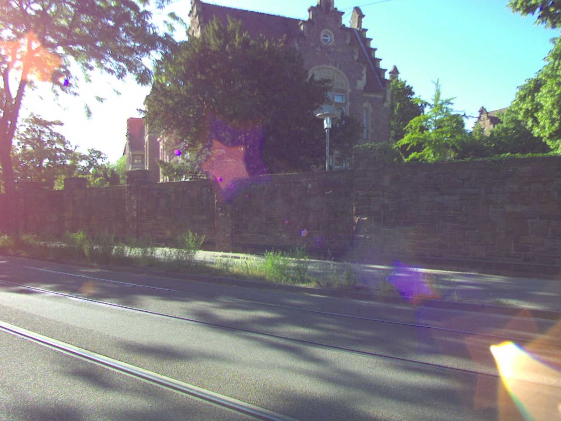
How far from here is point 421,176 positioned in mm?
9875

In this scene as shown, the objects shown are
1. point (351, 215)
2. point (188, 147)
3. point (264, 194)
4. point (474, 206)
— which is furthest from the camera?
point (188, 147)

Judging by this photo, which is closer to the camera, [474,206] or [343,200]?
[474,206]

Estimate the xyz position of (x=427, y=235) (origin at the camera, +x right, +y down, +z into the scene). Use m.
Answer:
(3.26, 0.54, 9.80)

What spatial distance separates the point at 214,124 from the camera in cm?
1810

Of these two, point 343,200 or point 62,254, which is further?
point 62,254

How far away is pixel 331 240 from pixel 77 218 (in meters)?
12.6

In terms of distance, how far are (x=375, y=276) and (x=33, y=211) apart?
1878cm

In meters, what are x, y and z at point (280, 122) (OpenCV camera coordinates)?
(0.00, -3.34, 16.76)

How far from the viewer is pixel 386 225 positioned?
10.4 m

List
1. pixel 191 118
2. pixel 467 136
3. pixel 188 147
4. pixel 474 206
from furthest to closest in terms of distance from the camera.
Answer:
pixel 467 136
pixel 188 147
pixel 191 118
pixel 474 206

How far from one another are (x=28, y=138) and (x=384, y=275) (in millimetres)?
42728

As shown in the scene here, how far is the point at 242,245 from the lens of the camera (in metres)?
13.0

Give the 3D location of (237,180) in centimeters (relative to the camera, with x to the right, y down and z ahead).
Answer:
(-132, -90, 1311)

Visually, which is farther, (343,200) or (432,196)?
(343,200)

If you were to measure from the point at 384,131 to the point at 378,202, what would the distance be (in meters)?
29.4

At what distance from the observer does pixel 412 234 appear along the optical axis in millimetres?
10008

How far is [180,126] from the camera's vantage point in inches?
725

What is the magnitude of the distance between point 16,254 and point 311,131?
11790mm

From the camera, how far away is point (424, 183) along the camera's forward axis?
982 centimetres

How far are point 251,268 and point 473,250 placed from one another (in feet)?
15.3

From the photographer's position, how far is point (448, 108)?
1830 inches

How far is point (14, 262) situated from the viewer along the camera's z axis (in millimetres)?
12916
